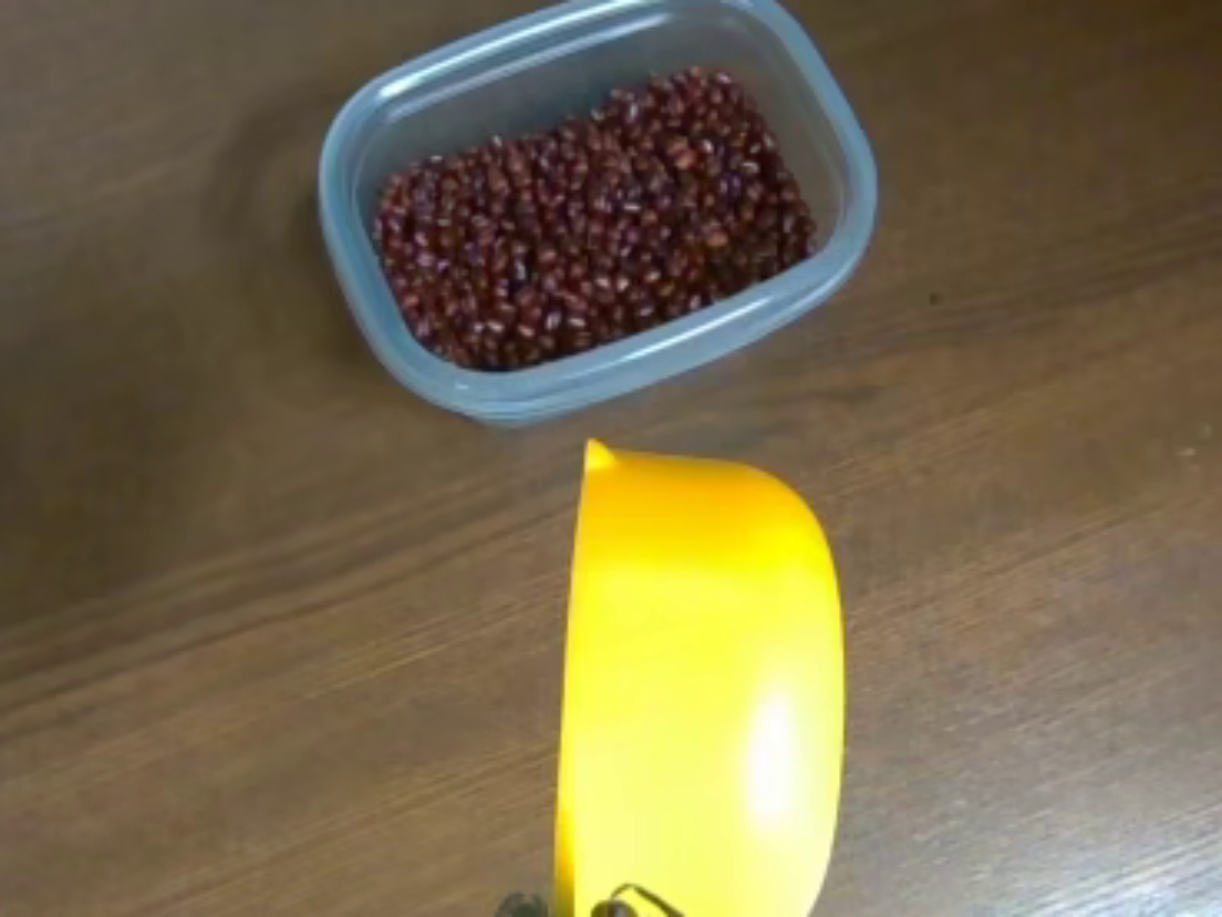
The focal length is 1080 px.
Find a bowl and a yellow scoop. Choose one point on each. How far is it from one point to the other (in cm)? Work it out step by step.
Bowl: at (526, 74), depth ~ 34.2 cm
Yellow scoop: at (702, 735), depth ~ 9.6 cm
Gap across the image ~ 17.2 cm
Depth gap = 34.2 - 9.6 = 24.6 cm
Total distance = sqrt(gap across the image**2 + depth gap**2) = sqrt(17.2**2 + 24.6**2) = 30.0 cm
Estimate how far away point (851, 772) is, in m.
0.35
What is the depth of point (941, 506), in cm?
37.8
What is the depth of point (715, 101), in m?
0.36
